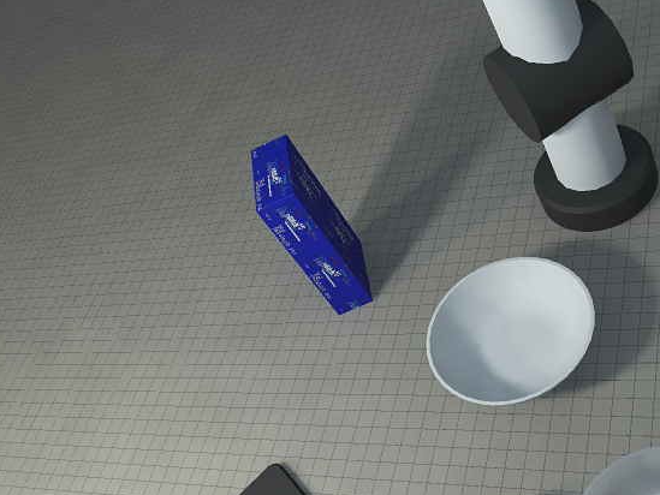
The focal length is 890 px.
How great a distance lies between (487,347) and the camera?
792mm

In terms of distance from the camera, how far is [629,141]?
82.4 centimetres

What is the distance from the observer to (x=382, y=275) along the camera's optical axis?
0.91 m

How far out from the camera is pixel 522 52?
70.5 cm

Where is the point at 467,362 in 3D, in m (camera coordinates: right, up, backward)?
(0.122, -0.102, -0.786)

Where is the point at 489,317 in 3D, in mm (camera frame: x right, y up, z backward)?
(147, -64, -806)

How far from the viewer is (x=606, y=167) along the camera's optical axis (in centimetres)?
78.9

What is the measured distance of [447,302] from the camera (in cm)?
80.2

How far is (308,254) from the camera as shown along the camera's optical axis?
836 mm

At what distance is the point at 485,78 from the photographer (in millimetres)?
1030

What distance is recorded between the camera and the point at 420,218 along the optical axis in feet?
3.08

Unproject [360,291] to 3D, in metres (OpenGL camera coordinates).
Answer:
(0.030, -0.043, -0.881)
